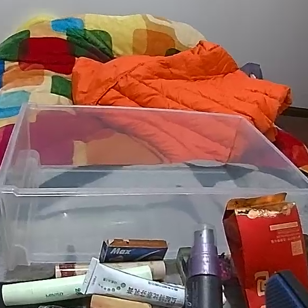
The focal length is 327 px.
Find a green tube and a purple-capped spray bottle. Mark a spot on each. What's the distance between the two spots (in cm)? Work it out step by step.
Green tube: pixel (40, 292), depth ≈ 20.9 cm
Purple-capped spray bottle: pixel (204, 274), depth ≈ 21.2 cm
Gap across the image ≈ 11.3 cm
Depth gap = 21.2 − 20.9 = 0.3 cm
Straight-line distance = √(gap across the image² + depth gap²) = √(11.3² + 0.3²) = 11.3 cm
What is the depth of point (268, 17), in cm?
178.2
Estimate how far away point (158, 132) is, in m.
0.37
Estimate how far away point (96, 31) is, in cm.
91.6
